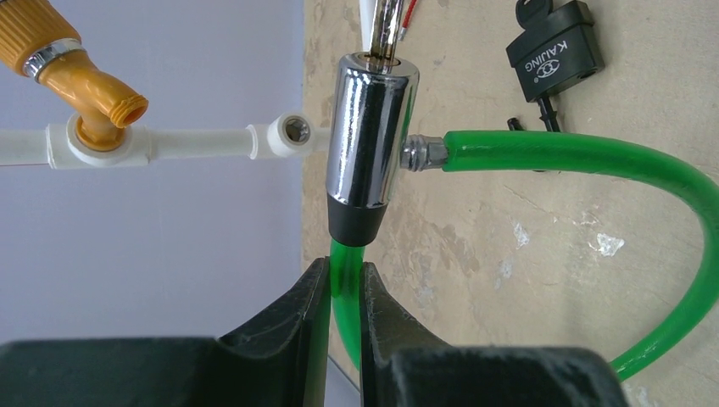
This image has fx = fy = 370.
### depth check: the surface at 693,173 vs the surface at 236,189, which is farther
surface at 236,189

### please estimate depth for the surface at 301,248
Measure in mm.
720

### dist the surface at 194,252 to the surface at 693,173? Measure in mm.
672

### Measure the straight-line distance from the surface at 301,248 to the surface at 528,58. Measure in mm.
551

